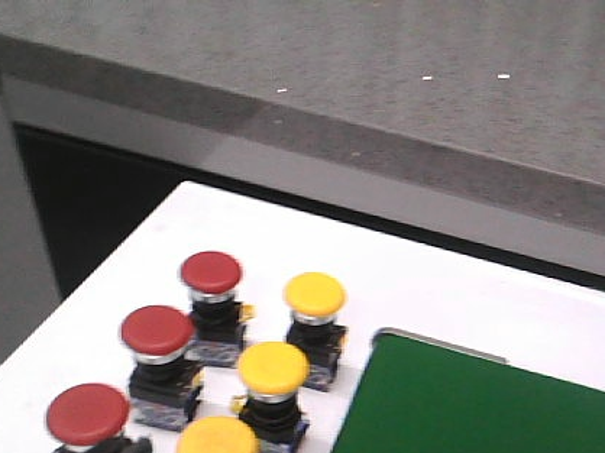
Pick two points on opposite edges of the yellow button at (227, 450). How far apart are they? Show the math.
True span ~ 3.8 cm
Endpoints: (177, 450), (258, 450)
Apparent span = 258 - 177 = 81 px
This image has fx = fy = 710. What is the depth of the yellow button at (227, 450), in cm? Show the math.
Distance = focal length * true span / apparent span = 710 * 3.8 / 81 = 33.3 cm
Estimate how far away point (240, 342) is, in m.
0.474
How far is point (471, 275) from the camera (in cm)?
58.8
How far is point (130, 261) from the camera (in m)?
0.548
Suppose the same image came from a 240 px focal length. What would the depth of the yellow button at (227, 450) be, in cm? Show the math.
Distance = focal length * true span / apparent span = 240 * 3.8 / 81 = 11.3 cm
